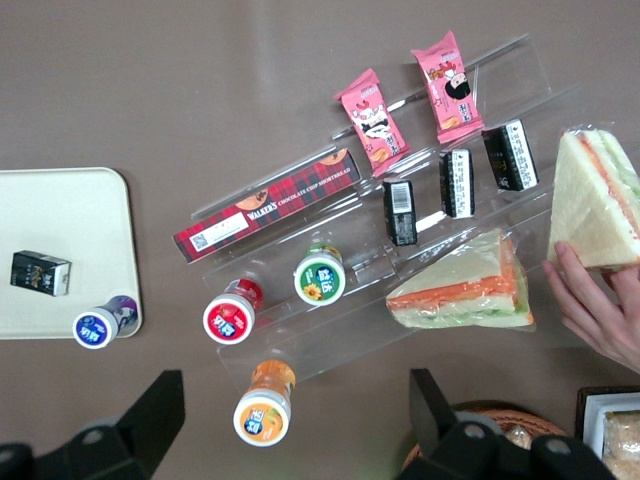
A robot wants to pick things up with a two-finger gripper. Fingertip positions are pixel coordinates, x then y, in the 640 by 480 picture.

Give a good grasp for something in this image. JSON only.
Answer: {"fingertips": [[335, 121], [390, 96]]}

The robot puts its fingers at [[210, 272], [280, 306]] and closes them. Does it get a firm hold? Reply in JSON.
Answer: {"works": false, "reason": "slips"}

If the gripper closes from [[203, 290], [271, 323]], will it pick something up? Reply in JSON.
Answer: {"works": true}

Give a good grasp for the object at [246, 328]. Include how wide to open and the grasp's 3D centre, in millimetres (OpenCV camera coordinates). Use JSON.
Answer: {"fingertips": [[208, 293], [260, 330]], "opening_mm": 76, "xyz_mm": [-105, 84, 451]}

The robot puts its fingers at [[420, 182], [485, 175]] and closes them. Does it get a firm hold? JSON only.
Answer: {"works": true}

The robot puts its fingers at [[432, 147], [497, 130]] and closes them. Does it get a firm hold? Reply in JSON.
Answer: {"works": false, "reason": "slips"}

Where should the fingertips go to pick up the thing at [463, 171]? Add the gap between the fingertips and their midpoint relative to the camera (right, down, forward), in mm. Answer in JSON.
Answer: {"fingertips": [[426, 186], [479, 183]], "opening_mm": 61, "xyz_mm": [149, -64, 446]}

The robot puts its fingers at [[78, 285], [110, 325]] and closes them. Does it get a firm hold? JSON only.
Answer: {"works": false, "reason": "finger_hits_object"}

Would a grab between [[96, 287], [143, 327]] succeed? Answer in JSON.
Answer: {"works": false, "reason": "slips"}

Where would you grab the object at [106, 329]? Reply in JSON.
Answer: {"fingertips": [[89, 300], [121, 342]]}

